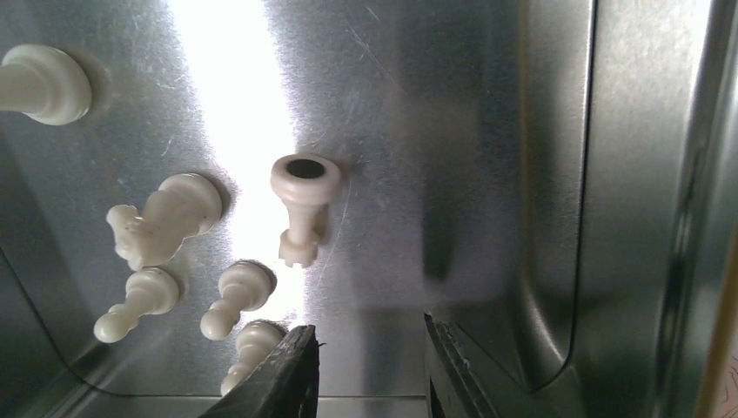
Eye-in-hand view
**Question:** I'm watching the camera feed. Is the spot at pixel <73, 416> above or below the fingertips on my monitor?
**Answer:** below

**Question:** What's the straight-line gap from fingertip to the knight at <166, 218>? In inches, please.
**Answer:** 2.4 inches

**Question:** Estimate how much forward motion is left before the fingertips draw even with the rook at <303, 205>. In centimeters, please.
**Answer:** 1.6 centimeters

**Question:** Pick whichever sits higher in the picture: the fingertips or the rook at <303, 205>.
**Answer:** the rook at <303, 205>

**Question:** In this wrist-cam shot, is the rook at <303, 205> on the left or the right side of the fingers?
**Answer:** left

